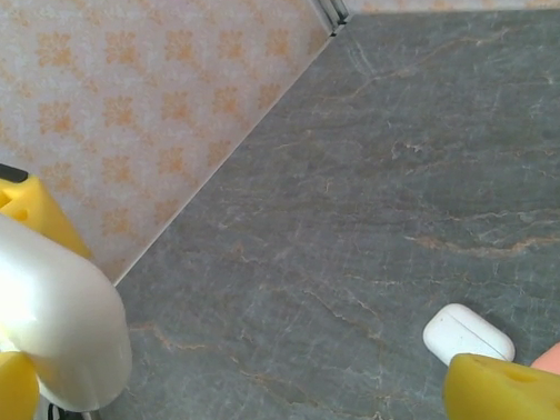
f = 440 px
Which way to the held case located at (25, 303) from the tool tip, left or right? Left, that's it.
